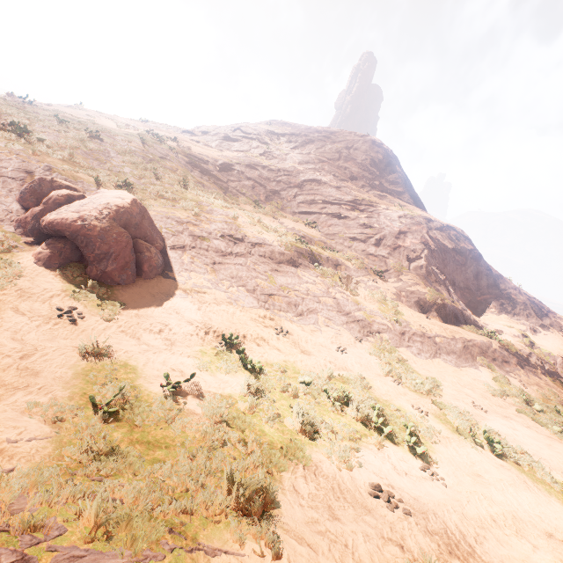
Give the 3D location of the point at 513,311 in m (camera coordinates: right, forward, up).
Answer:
(21.87, 26.56, -2.86)

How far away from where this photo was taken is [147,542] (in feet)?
8.48

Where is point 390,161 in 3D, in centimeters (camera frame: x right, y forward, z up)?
(1586, 4109, 1753)

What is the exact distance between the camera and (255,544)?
3.13 m

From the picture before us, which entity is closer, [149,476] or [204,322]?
[149,476]

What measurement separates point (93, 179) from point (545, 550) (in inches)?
756

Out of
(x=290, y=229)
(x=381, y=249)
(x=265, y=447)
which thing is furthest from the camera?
(x=381, y=249)

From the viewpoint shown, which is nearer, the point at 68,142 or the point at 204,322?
the point at 204,322

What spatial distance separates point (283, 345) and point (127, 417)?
243 inches

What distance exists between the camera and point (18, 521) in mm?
2553

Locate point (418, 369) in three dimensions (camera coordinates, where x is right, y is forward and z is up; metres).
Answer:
(6.17, 12.69, -3.98)

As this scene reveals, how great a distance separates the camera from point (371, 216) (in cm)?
2588

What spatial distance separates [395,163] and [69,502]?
156ft

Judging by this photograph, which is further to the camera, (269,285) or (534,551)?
(269,285)

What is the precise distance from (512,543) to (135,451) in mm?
6911

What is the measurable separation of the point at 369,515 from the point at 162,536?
326cm

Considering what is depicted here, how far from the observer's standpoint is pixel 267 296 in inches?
508

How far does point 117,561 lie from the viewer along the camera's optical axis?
2406 millimetres

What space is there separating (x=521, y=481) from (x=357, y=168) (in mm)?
34846

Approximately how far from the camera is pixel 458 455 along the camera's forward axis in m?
7.50

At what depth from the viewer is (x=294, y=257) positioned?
16047mm

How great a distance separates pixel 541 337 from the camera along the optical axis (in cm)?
2478

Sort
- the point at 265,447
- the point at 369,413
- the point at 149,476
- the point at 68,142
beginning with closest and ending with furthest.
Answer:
the point at 149,476 → the point at 265,447 → the point at 369,413 → the point at 68,142
